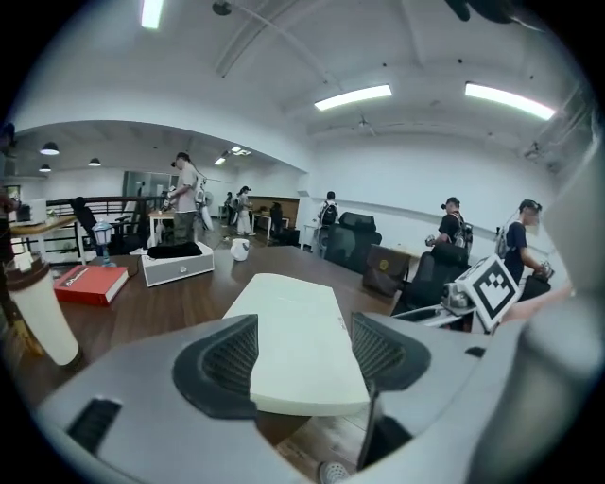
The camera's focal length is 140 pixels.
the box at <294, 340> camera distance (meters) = 0.21
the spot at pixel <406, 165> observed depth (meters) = 2.21
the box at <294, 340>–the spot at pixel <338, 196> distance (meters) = 3.33
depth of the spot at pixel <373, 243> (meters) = 1.26
